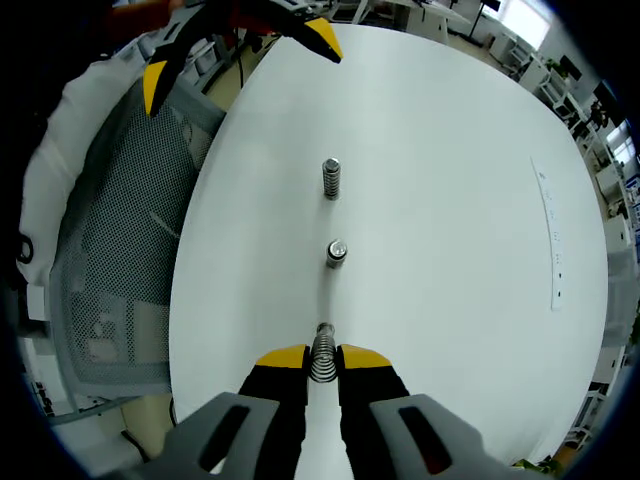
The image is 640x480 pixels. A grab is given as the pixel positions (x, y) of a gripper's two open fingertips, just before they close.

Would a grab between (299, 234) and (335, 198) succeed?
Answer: No

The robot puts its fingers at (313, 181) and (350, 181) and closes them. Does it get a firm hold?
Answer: Yes

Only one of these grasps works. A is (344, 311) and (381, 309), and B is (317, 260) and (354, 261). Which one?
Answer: B

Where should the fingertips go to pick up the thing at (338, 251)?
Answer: [[316, 256], [356, 255]]

